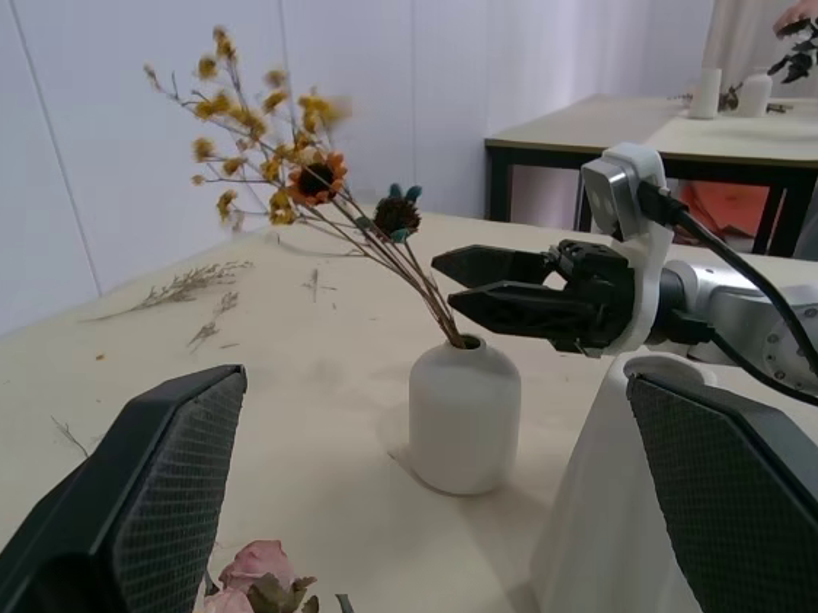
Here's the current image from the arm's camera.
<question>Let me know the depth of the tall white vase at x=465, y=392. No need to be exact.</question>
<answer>about 13 inches</answer>
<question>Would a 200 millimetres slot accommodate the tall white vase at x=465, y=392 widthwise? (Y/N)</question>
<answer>Y</answer>
